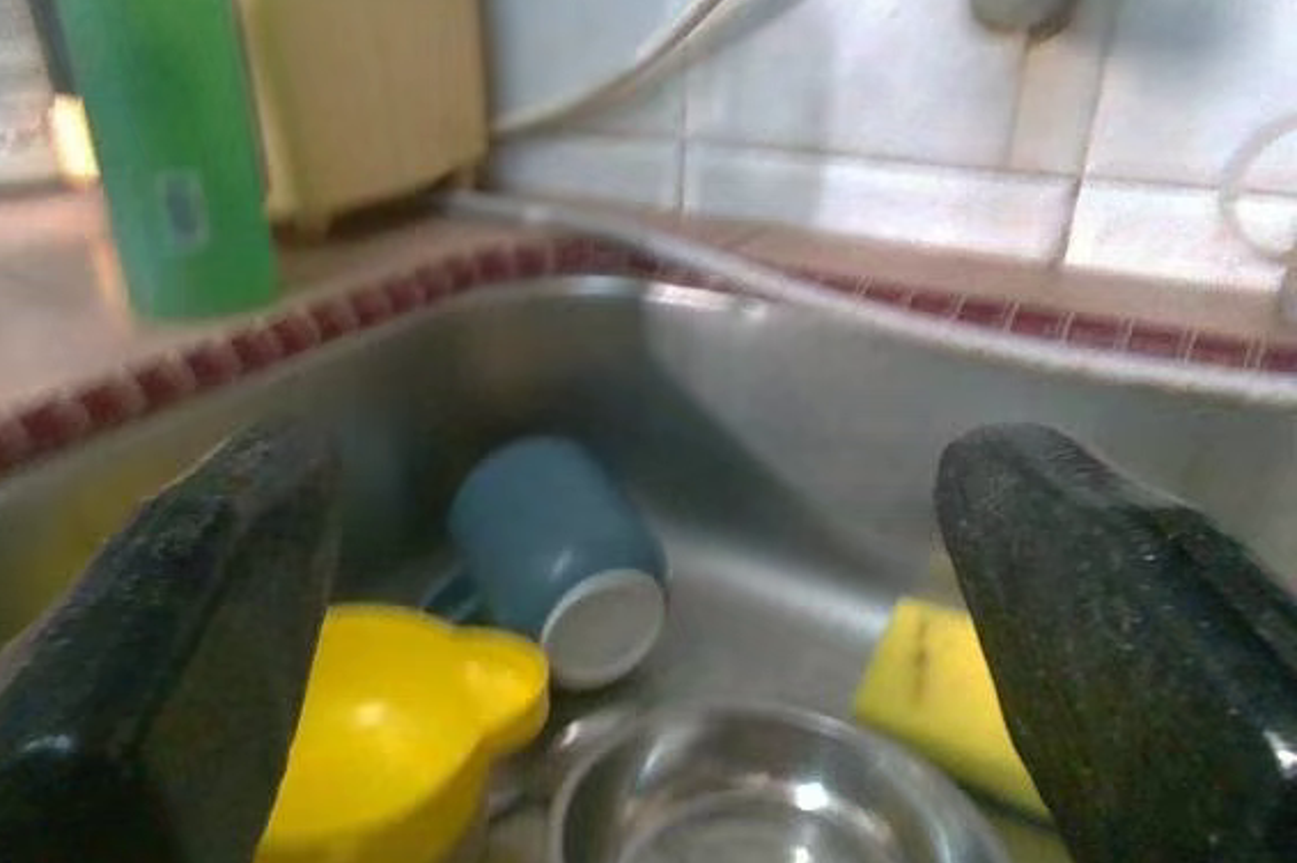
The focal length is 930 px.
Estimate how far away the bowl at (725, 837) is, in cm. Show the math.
True size ≈ 14.6 cm
Edge pixels: (549, 837), (995, 837)
Apparent size = 995 - 549 = 446 px
Distance = focal length × true size / apparent size = 930 × 14.6 / 446 = 30.4 cm
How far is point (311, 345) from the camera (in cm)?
37.2
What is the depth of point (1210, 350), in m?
0.319
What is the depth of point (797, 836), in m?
0.333
